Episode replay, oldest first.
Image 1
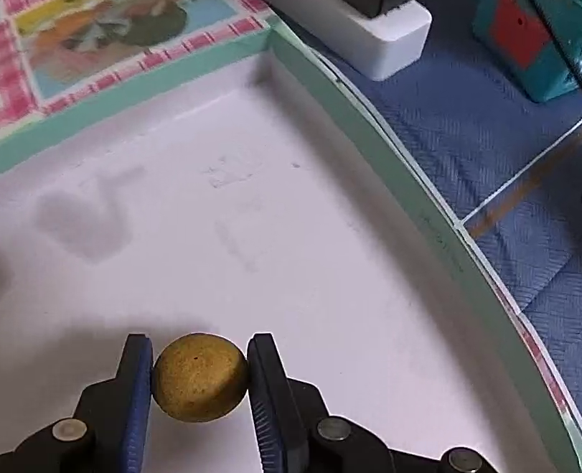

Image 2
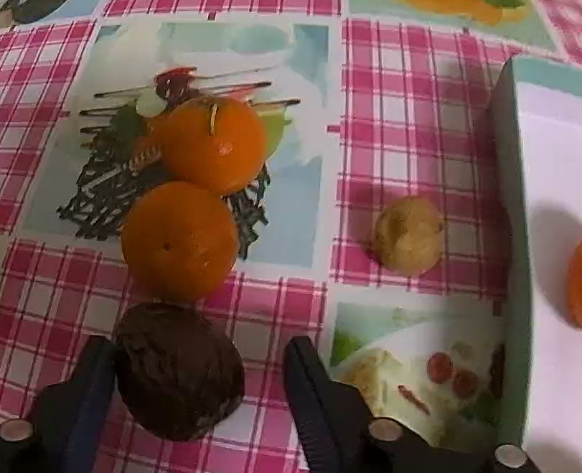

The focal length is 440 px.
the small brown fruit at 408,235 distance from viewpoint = 5.2 in
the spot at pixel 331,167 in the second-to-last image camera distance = 7.3 in
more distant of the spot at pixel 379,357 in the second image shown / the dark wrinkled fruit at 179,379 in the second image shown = The spot at pixel 379,357 in the second image shown
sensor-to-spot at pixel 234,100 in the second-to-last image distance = 7.7 in
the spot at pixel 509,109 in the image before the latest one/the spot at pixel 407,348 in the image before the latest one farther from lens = The spot at pixel 509,109 in the image before the latest one
